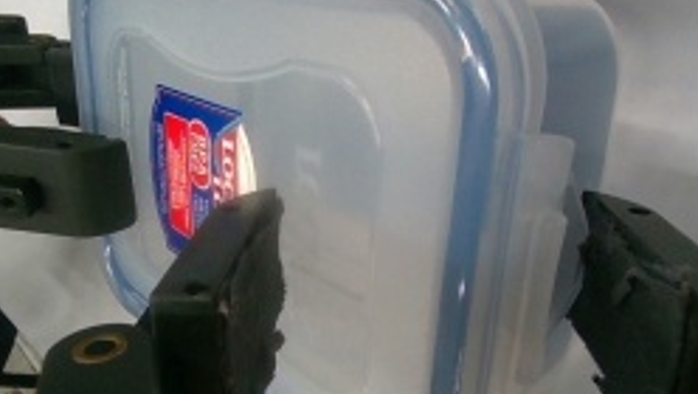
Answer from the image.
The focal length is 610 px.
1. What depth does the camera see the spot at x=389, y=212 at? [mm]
It's roughly 81mm from the lens.
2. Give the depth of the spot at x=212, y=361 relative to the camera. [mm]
Roughly 68mm from the viewpoint.
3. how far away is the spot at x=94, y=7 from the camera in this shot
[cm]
Close to 15.2cm.
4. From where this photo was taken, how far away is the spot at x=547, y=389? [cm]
Maybe 13.2cm.
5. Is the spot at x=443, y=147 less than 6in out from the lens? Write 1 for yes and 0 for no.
1
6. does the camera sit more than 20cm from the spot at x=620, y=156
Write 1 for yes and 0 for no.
0
